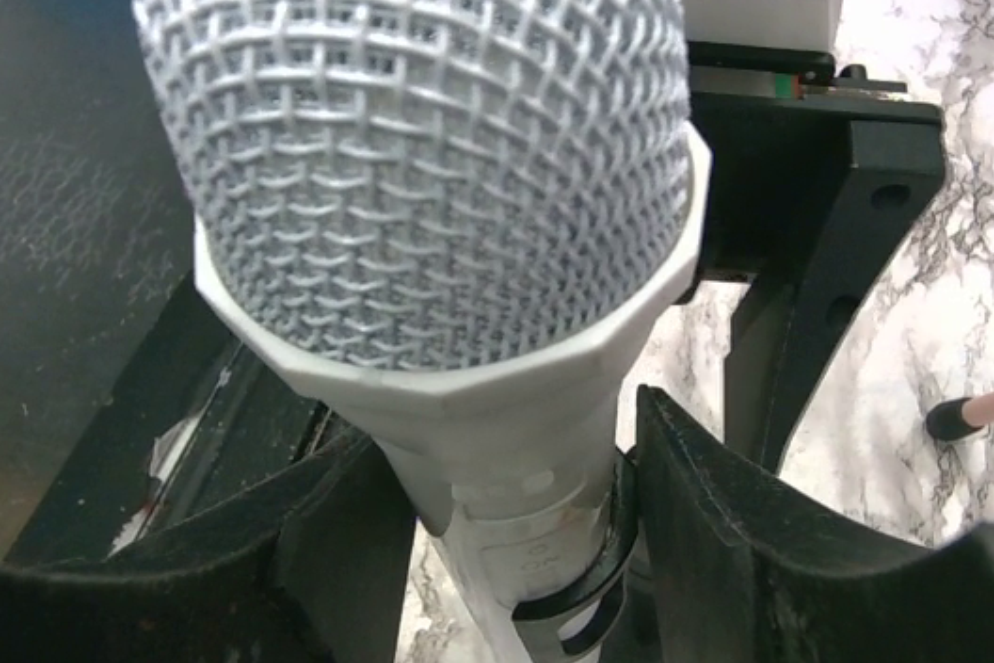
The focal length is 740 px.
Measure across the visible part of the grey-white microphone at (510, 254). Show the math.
Physical span ≈ 5.6 cm
Endpoints: (212, 305), (701, 222)
Span in the image = sqrt((701 - 212)^2 + (305 - 222)^2) = 496 px
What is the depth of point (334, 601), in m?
0.089
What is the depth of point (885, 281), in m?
0.440
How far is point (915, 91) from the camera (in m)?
0.531
